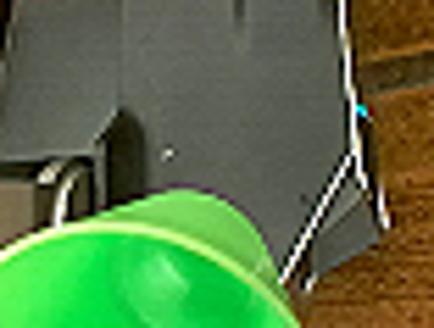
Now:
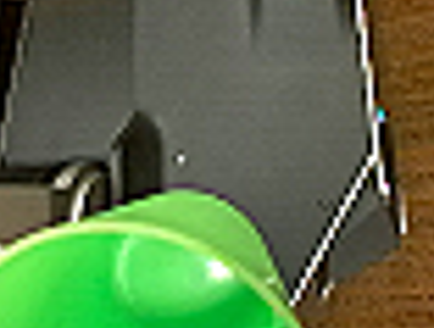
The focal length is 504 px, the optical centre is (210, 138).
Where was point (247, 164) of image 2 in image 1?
[233, 160]
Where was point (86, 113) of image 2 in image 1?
[71, 105]
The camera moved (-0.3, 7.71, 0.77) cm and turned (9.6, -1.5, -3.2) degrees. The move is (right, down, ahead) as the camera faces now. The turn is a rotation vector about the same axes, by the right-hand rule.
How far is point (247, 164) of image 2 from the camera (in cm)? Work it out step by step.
Match in image 1: (233, 160)
Lens distortion: small
With the camera's turn undone = (233, 160) rotated by (-9.6, 1.5, 3.2) degrees = (243, 248)
Disparity in y = 248 - 164 = 84 px
Pixels from centre = 248 - 138 = 110 px
Depth = (focal length · move down - pixels from centre · move ahead) / disparity = (504 · 7.71 - 110 · 0.77) / 84 = (3885.84 - 84.7) / 84 = 3801.14 / 84 = 45.3 cm
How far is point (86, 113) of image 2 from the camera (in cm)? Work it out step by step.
Match in image 1: (71, 105)
Lens distortion: small
With the camera's turn undone = (71, 105) rotated by (-9.6, 1.5, 3.2) degrees = (85, 182)
Disparity in y = 182 - 113 = 69 px
Pixels from centre = 182 - 138 = 44 px
Depth = (focal length · move down - pixels from centre · move ahead) / disparity = (504 · 7.71 - 44 · 0.77) / 69 = (3885.84 - 33.88) / 69 = 3851.96 / 69 = 55.8 cm
